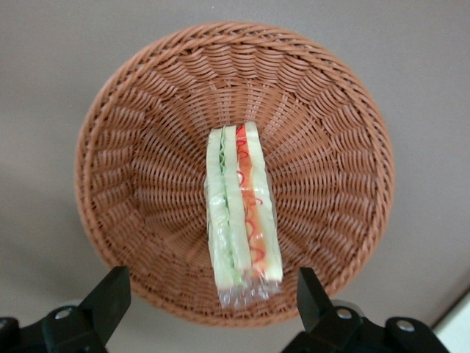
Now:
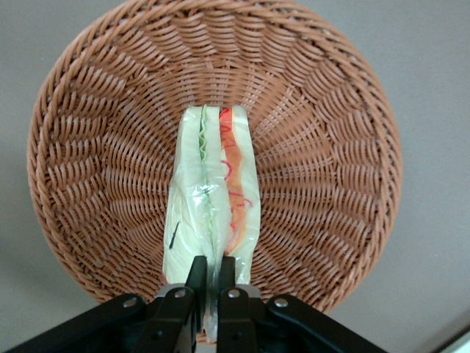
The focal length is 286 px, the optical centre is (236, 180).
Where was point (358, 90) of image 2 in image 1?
[342, 89]
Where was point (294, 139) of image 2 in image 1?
[296, 137]
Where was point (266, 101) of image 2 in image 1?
[266, 109]
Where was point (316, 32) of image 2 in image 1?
[300, 48]
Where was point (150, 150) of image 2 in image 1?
[174, 167]
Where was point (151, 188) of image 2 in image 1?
[180, 200]
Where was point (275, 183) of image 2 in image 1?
[286, 178]
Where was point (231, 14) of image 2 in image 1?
[227, 45]
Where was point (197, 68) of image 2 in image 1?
[203, 91]
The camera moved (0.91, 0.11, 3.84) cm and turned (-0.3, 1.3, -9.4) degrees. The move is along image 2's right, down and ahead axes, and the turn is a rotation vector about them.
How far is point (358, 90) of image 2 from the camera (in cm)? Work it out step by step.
In image 1: (342, 89)
Lens distortion: small
With the camera's turn undone = (342, 89) rotated by (0.3, -1.3, 9.4) degrees = (348, 106)
Parallax in y = 106 - 90 = 16 px
Pixels from centre = 106 - 180 = -74 px
Depth = (focal length * move down - pixels from centre * move ahead) / parallax = (286 * 0.11 - (-74) * 3.84) / 16 = (31.46 - (-284.16)) / 16 = 315.62 / 16 = 19.7 cm
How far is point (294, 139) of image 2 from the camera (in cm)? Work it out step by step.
In image 1: (296, 137)
Lens distortion: small
With the camera's turn undone = (296, 137) rotated by (0.3, -1.3, 9.4) degrees = (296, 145)
Parallax in y = 145 - 139 = 6 px, too small to triangulate
Depth by eye ≈ 25.1 cm
